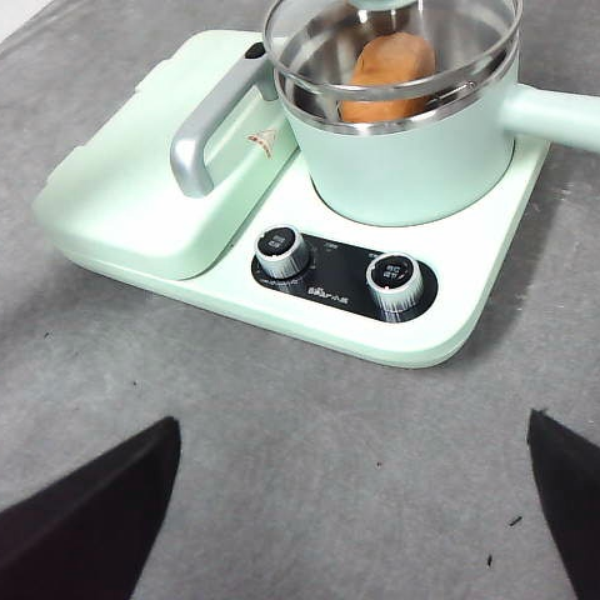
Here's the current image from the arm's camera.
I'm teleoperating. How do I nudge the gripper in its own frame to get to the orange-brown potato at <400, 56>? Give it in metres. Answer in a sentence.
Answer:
The arm brings its fingertips to the orange-brown potato at <400, 56> by translating the gripper 0.030 m right, 0.085 m up and 0.289 m forward.
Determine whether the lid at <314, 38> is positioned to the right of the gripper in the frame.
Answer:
no
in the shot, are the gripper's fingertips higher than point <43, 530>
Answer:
Yes.
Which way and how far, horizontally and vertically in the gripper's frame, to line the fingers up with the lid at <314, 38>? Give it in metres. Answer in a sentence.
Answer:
Aligning the claw with the lid at <314, 38> in gripper coordinates takes 0.027 m left and 0.098 m up.
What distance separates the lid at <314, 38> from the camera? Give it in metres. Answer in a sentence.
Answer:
The camera is separated from the lid at <314, 38> by 0.382 m.
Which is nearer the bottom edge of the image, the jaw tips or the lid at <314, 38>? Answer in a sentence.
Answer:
The jaw tips are nearer the bottom of the image than the lid at <314, 38>.
